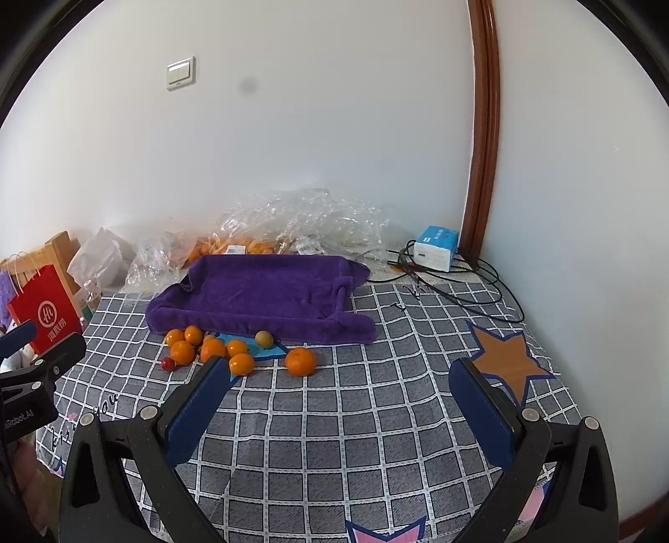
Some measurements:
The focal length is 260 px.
How far from the camera would you say the spot at pixel (x=239, y=222) is? A rough figure will do. Spell it out. twenty-four inches
Let me know the depth of the spot at pixel (x=363, y=341). A rough figure will do. Spell it out. fifteen inches
Which is further off, the spot at pixel (x=488, y=249) or the spot at pixel (x=356, y=268)? the spot at pixel (x=488, y=249)
depth from camera for the spot at pixel (x=415, y=203)
A rough figure will do. Spell it out. twenty-six inches
If I'm looking through this camera, how far away is the spot at pixel (x=278, y=305)? A rough figure will do. Spell it out. eighteen inches
How far away does the spot at pixel (x=164, y=131) sit from the point where this was shot? A rough figure will do. Spell it out. nineteen inches
